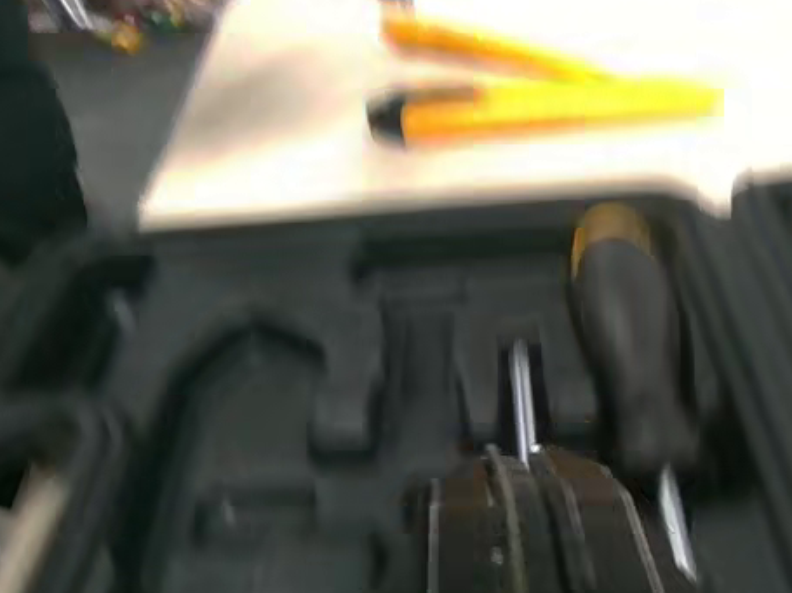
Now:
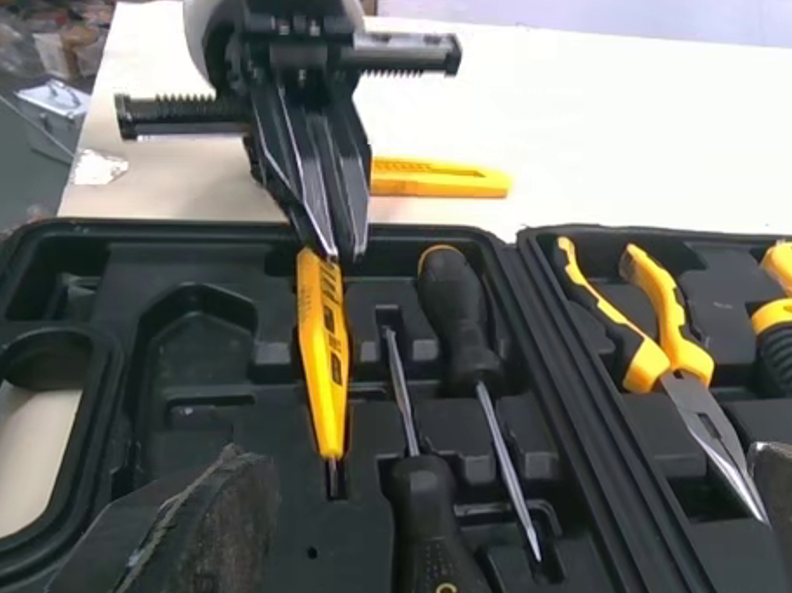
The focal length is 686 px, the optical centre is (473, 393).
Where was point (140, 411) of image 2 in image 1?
[155, 521]
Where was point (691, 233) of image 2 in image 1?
out of view
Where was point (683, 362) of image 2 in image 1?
out of view
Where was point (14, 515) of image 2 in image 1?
out of view
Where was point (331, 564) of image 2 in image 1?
out of view
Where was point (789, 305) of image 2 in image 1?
out of view
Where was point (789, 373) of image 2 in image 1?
out of view
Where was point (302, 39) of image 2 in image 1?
out of view
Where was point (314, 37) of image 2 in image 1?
out of view
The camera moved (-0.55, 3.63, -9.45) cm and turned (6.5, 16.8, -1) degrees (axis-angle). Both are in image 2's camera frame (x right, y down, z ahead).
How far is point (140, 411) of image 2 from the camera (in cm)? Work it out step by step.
Match in image 1: (155, 521)
Lens distortion: small
With the camera's turn undone = (155, 521) rotated by (-6.5, -16.8, 1) degrees = (-159, 633)
Disparity in x = -159 - 140 = -299 px
Pixels from centre = -159 - 473 = -632 px
Depth = (focal length * move right - pixels from centre * move ahead) / disparity = (686 * (-0.55) - (-632) * (-9.45)) / (-299) = (-377.3 - 5972.4) / (-299) = -6349.7 / (-299) = 21.2 cm
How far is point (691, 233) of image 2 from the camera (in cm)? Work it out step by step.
Match in image 1: out of view, so can't triangulate
Depth ≈ 31.9 cm
